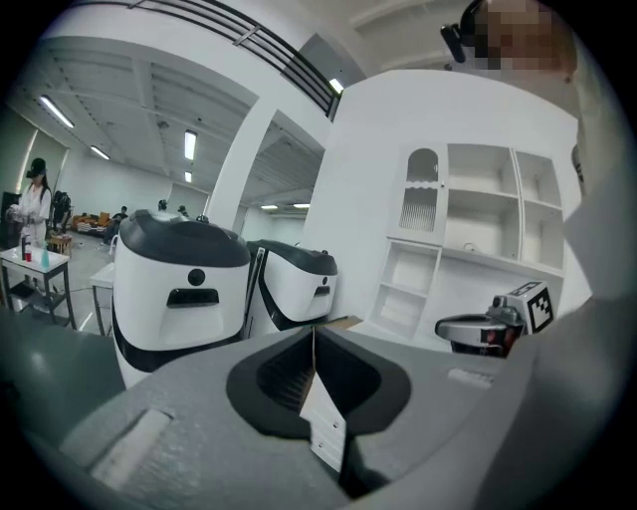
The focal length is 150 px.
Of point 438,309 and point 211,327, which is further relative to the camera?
point 438,309

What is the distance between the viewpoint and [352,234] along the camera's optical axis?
1.272 meters

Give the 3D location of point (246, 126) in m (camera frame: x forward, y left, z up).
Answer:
(1.026, 0.620, 1.118)

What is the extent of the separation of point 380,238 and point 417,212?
1.315 feet

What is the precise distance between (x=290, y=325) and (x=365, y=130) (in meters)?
1.932

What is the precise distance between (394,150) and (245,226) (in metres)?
6.541

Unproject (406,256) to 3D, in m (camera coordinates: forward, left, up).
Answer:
(0.947, -0.620, -0.029)

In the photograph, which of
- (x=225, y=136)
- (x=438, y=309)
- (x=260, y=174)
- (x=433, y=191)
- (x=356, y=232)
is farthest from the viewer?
(x=260, y=174)

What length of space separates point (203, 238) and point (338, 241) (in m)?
1.105

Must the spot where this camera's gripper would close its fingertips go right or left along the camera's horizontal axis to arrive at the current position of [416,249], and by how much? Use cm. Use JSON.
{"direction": "right", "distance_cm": 58.6}

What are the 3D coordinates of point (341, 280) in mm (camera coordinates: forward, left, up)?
(1268, -217, -242)

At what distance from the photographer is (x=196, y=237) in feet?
1.281

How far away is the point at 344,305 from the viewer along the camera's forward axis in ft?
3.943

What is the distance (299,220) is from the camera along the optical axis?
5.314 m

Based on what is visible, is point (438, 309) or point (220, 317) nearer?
point (220, 317)

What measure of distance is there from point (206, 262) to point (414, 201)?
0.994m

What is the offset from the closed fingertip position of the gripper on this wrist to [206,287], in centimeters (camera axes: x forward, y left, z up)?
(30.5, 36.1, -6.0)

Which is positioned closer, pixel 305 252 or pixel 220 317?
pixel 220 317

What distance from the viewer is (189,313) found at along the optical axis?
37.9 centimetres

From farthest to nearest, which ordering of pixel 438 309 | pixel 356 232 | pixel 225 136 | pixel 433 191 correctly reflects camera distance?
pixel 225 136 > pixel 356 232 > pixel 438 309 > pixel 433 191

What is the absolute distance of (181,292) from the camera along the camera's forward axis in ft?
1.152

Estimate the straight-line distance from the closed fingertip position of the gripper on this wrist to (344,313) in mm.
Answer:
1192

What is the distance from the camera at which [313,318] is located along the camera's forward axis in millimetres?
902

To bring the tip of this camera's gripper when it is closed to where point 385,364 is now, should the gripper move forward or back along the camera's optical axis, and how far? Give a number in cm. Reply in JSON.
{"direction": "back", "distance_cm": 6.0}

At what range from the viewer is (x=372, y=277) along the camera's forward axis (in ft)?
3.568

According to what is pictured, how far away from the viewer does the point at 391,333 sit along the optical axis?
0.705 metres

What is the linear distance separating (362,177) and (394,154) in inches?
13.80
